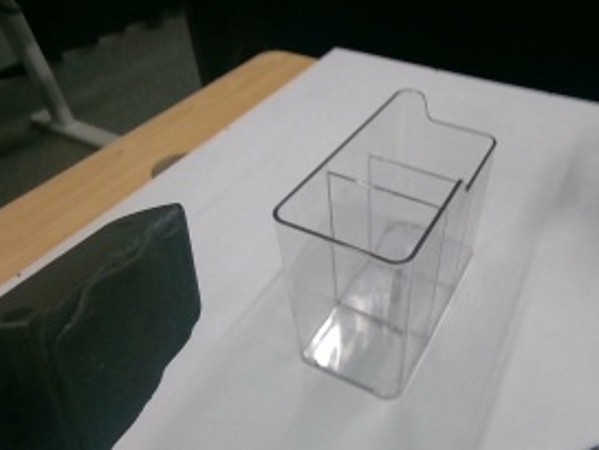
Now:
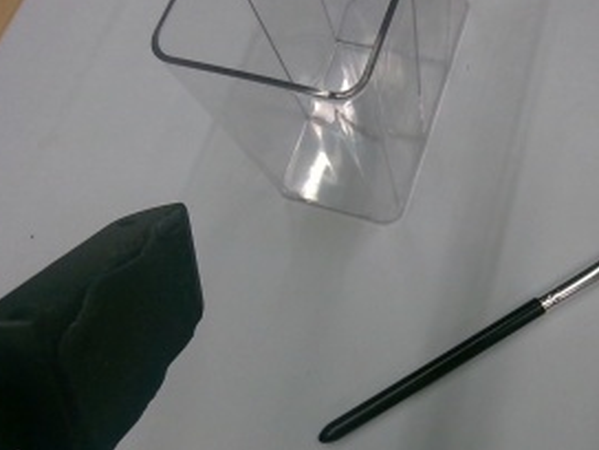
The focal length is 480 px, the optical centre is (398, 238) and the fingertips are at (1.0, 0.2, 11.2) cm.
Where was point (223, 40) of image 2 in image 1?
[308, 219]
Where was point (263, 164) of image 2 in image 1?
[299, 326]
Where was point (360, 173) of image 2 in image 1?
[372, 353]
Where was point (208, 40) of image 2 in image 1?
[299, 219]
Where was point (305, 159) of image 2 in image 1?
[329, 334]
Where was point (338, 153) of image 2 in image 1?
[356, 335]
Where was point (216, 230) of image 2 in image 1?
[235, 380]
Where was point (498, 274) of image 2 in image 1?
out of view
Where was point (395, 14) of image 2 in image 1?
[433, 229]
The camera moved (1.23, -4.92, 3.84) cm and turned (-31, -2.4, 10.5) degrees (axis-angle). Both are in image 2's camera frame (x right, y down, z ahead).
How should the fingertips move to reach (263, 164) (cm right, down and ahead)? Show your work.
Same point in image 1: (299, 326)
Lens distortion: small
Without the rotation = (299, 326) rotated by (31, 2.4, -10.5) degrees = (310, 75)
Shift in y = 75 − 164 = -89 px
Pixels from centre = 75 − 238 = -163 px
Depth = (focal length × move down − pixels from centre × move ahead) / shift = (480 × (-4.92) − (-163) × 3.84) / (-89) = (-2361.6 − (-625.92)) / (-89) = -1735.68 / (-89) = 19.5 cm
Right of the camera = (x − centre x) × depth / focal length = (263 − 398) × 19.5 / 480 = -5.5 cm
Down from the camera = (y − centre y) × depth / focal length = (164 − 238) × 19.5 / 480 = -3.0 cm
From the fingertips = (right, down, depth) − fingertips = (-5.5, -3.0, 19.5) − (1.0, 0.2, 11.2) = (-6.5, -3.2, 8.3) cm
Between the fingers? no
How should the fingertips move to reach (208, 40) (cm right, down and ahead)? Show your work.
Same point in image 1: (299, 219)
Lens distortion: small
Without the rotation = (299, 219) rotated by (31, 2.4, -10.5) degrees = (275, -51)
Shift in y = -51 − 40 = -91 px
Pixels from centre = -51 − 238 = -289 px
Depth = (focal length × move down − pixels from centre × move ahead) / shift = (480 × (-4.92) − (-289) × 3.84) / (-91) = (-2361.6 − (-1109.76)) / (-91) = -1251.84 / (-91) = 13.8 cm
Right of the camera = (x − centre x) × depth / focal length = (208 − 398) × 13.8 / 480 = -5.5 cm
Down from the camera = (y − centre y) × depth / focal length = (40 − 238) × 13.8 / 480 = -5.7 cm
From the fingertips = (right, down, depth) − fingertips = (-5.5, -5.7, 13.8) − (1.0, 0.2, 11.2) = (-6.5, -5.9, 2.6) cm
Between the fingers? no
